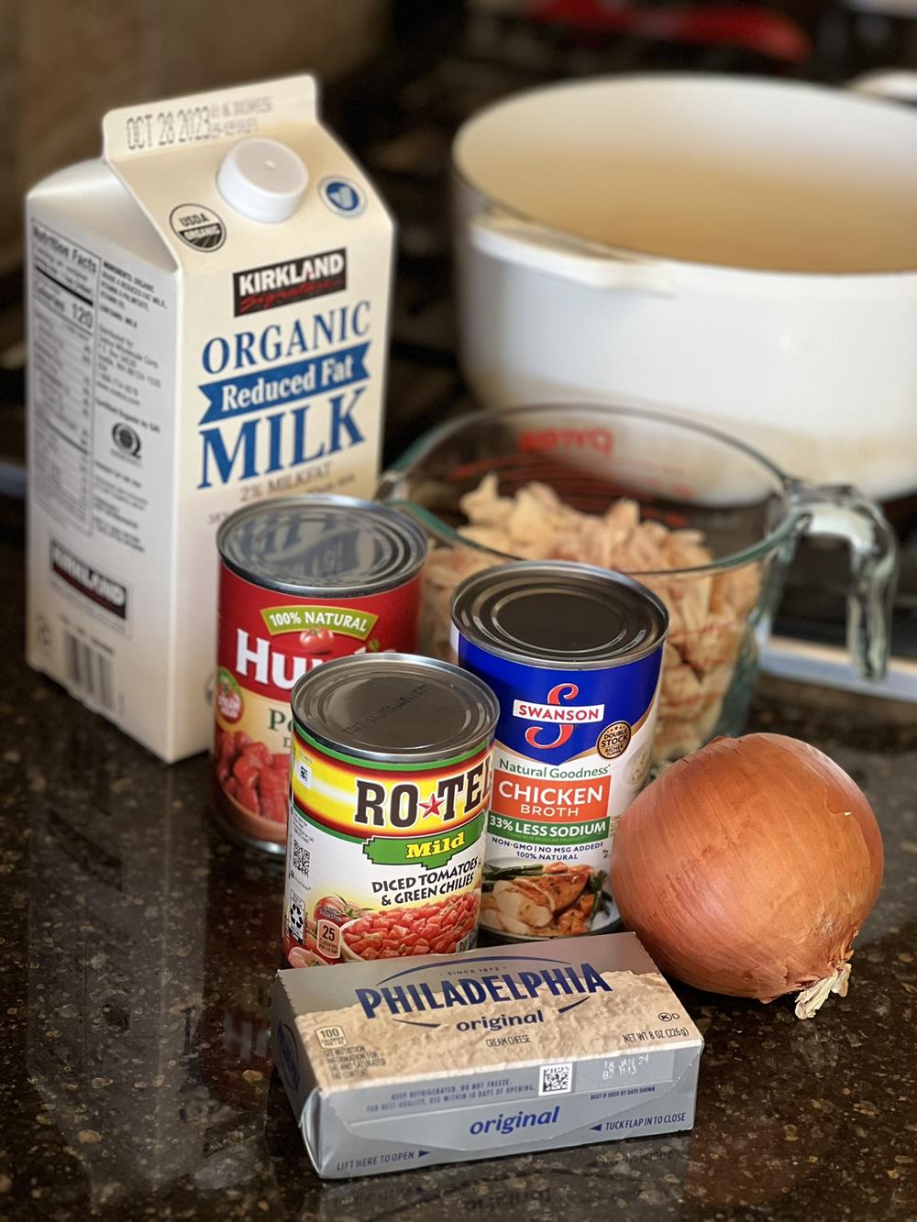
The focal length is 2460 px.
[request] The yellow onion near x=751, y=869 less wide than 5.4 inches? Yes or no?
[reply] Yes
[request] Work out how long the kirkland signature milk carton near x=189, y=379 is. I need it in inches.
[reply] 9.2 inches
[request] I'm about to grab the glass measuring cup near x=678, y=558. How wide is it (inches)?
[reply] 5.2 inches
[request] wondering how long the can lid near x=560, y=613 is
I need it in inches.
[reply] 2.9 inches
